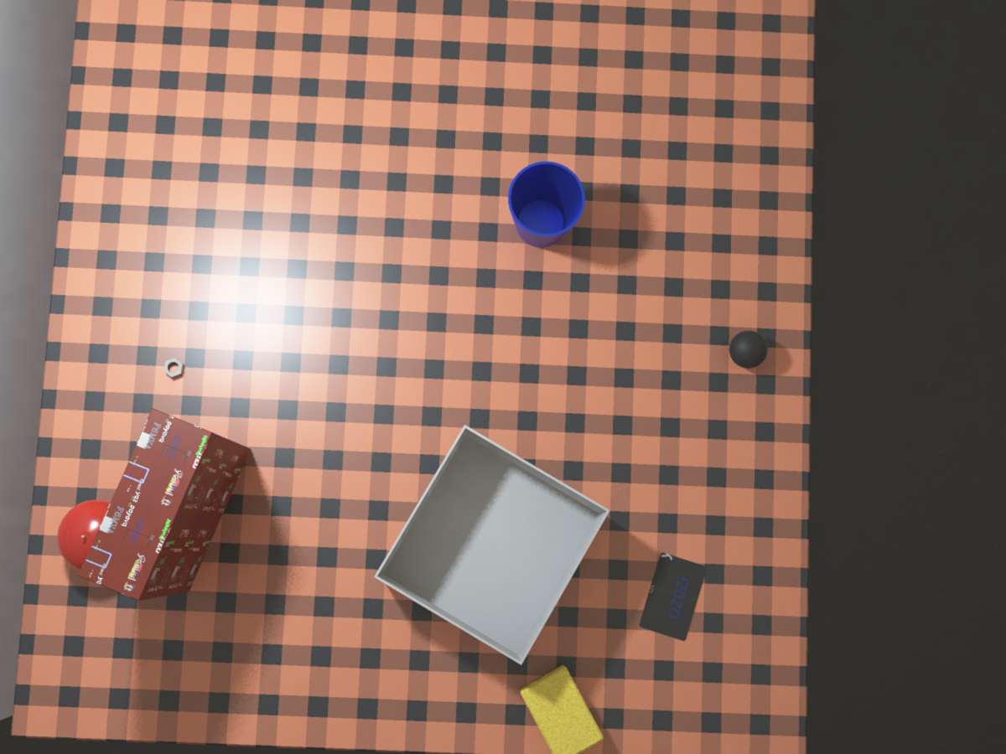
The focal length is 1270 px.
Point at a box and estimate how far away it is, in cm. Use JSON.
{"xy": [164, 509], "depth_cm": 118.4}
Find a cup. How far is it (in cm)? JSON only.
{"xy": [545, 202], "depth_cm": 145.1}
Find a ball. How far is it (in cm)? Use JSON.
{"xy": [748, 349], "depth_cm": 139.7}
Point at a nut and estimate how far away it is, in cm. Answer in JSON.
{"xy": [169, 364], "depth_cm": 141.2}
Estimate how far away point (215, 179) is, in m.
1.448
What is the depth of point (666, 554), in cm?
140.7
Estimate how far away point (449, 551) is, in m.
1.398
